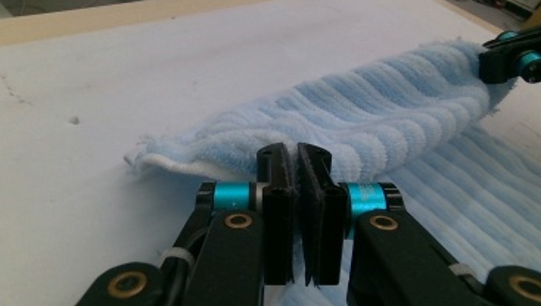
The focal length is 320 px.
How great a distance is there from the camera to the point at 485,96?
210mm

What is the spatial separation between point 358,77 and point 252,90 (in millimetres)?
83

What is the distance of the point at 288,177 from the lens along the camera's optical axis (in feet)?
0.29

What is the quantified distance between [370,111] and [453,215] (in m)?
0.09

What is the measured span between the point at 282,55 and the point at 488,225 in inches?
8.08

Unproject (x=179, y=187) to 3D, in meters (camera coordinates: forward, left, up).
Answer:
(0.174, 0.050, -0.019)

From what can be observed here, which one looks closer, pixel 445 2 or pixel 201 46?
pixel 201 46

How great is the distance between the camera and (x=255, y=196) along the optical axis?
0.08 meters

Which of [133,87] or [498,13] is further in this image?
[498,13]

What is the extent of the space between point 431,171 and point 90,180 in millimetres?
219

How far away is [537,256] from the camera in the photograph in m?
0.20

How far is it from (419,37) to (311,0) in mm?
136

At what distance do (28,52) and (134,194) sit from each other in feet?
0.48

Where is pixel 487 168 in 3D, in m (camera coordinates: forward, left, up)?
(0.247, -0.164, -0.012)

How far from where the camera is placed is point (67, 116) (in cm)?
18.9

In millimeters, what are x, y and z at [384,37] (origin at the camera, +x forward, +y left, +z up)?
(366, -128, 131)

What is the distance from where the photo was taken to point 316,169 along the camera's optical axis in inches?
3.54

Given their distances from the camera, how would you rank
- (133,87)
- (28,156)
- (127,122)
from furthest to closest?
(133,87) > (127,122) > (28,156)

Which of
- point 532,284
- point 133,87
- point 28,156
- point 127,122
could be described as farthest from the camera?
point 133,87

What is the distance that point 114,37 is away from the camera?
25.3 centimetres

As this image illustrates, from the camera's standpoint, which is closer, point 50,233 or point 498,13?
point 50,233

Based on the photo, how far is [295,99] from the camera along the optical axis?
0.618ft

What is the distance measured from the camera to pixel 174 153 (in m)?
0.15
